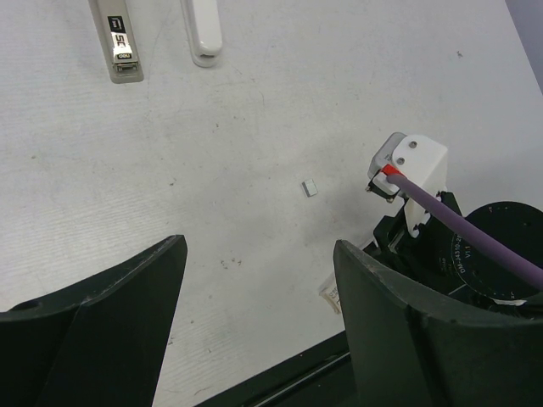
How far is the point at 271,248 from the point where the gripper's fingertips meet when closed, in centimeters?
22.3

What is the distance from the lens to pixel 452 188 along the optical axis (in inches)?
19.13

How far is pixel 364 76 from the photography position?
1.524ft

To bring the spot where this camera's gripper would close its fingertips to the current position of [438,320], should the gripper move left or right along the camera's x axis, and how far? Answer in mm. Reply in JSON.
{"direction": "right", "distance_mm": 35}

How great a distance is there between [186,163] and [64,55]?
159mm

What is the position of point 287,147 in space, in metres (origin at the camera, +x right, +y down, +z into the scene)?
(0.021, -0.072, 0.400)

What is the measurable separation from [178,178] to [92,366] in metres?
0.287

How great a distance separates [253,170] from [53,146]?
0.198 m

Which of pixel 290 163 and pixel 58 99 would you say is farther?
pixel 290 163

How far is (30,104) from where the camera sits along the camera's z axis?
31.1 cm

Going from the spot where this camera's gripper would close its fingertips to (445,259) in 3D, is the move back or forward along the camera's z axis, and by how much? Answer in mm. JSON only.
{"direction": "forward", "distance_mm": 124}

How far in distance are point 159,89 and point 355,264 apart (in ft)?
1.058

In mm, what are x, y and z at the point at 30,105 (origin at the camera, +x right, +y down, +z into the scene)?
(-226, -96, 311)

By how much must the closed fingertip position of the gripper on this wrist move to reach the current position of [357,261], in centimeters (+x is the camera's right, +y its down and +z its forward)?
(3.4, 0.1, -3.8)

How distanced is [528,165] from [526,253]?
0.492 meters

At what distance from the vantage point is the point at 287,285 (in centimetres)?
36.9

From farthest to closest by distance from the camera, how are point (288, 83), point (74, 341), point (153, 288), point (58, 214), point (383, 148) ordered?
point (288, 83), point (58, 214), point (383, 148), point (153, 288), point (74, 341)

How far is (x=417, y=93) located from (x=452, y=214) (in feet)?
1.194

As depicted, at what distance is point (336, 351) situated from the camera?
37.9cm

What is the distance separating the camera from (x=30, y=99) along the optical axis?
0.312 meters

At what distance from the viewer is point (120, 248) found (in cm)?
31.7

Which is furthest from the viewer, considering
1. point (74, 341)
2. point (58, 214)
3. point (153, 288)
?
point (58, 214)

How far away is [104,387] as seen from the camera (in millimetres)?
80

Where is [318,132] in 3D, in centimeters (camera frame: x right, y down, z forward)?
(6.1, -9.4, 42.0)

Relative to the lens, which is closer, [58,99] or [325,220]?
[58,99]

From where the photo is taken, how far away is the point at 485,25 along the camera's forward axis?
0.589 metres

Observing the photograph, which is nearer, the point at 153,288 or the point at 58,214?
the point at 153,288
